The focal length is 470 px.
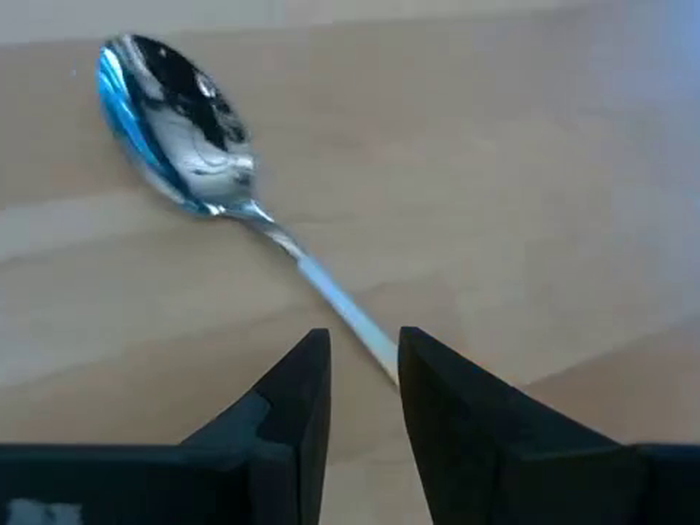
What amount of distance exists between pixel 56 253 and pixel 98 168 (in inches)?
1.00

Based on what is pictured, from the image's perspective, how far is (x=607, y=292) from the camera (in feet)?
0.610

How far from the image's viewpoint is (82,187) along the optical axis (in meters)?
0.121

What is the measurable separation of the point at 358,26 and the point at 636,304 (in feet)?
0.486

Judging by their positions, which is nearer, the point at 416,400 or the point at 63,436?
the point at 416,400

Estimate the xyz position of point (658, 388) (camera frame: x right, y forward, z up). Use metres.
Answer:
(0.117, 0.187, -0.048)

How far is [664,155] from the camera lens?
0.699 ft

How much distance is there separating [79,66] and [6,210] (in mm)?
45

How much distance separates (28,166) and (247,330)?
72 millimetres

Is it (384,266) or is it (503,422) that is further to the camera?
(384,266)

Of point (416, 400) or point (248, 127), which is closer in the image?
point (416, 400)

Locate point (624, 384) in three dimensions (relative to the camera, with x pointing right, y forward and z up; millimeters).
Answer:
(101, 181, -45)

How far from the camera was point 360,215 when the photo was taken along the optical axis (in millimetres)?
152

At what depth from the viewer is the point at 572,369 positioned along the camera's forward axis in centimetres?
17.3

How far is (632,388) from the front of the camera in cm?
18.2

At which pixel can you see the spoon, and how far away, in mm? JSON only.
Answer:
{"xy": [185, 131], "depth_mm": 125}

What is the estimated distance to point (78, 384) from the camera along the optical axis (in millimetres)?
113

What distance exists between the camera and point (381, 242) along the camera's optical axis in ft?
0.501
